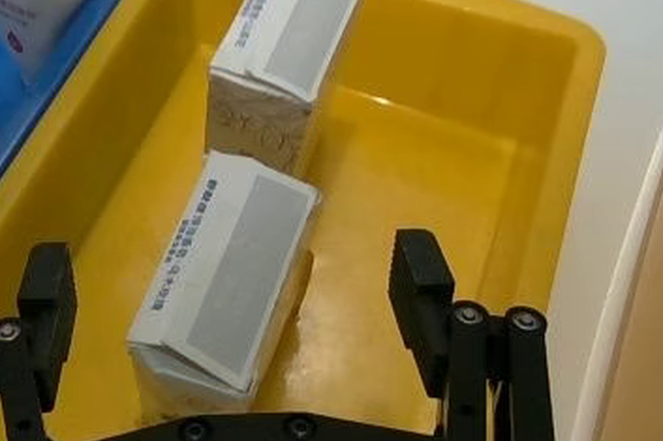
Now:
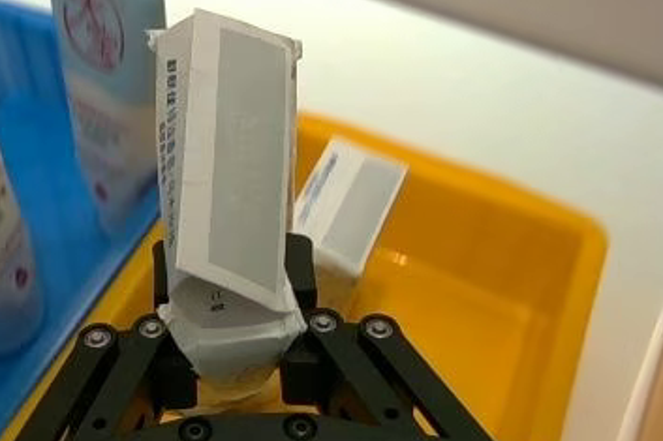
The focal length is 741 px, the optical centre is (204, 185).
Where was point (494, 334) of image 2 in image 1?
[474, 172]
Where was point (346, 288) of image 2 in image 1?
[298, 118]
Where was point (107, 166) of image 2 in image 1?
[15, 8]
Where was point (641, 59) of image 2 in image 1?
out of view
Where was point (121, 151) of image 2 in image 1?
out of view
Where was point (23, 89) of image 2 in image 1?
out of view
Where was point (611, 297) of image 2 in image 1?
[602, 122]
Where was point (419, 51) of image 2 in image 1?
out of view
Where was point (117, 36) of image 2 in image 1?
out of view
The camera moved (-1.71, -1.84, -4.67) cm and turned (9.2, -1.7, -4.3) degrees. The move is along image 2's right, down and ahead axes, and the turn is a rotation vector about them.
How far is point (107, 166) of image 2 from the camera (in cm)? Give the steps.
Match in image 1: (15, 8)
Lens distortion: small
With the camera's turn undone = (15, 8) rotated by (-9.2, 1.7, 4.3) degrees = (52, 119)
Parallax in x = 52 − 107 = -55 px
Pixels from centre = 52 − 204 = -152 px
Depth = (focal length × move right − pixels from centre × move ahead) / parallax = (741 × (-1.71) − (-152) × (-4.67)) / (-55) = (-1267.11 − 709.84) / (-55) = -1976.95 / (-55) = 35.9 cm
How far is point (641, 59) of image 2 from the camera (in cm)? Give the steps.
Match in image 1: out of view, so can't triangulate
Depth by eye ≈ 46.3 cm
